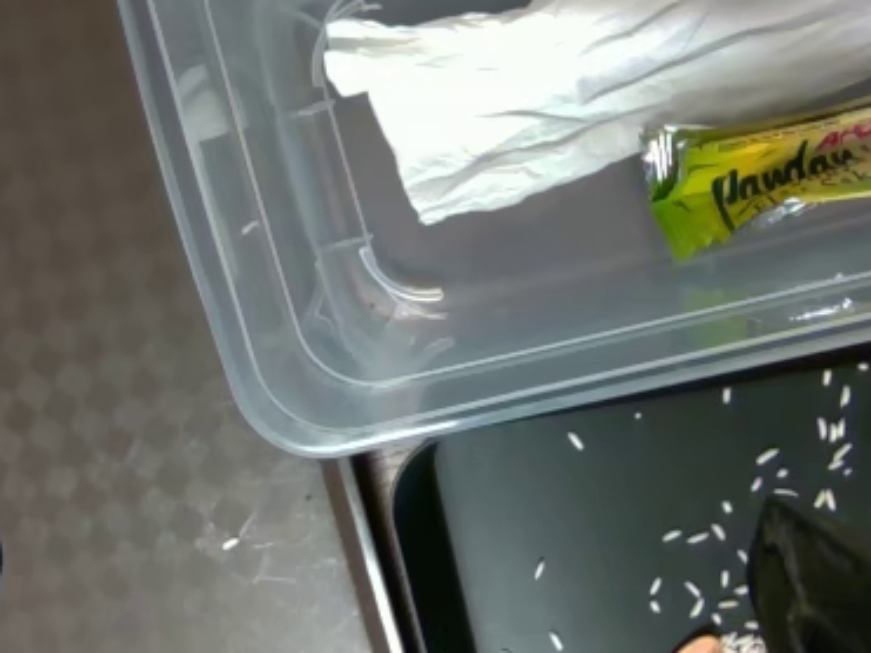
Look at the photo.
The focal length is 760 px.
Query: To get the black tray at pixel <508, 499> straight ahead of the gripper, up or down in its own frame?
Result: In the gripper's own frame, the vertical direction toward the black tray at pixel <508, 499> is down.
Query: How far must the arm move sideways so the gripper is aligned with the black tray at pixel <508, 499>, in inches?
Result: 1.9 inches right to line up with the black tray at pixel <508, 499>.
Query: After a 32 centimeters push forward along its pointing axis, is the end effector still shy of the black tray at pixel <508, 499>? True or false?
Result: false
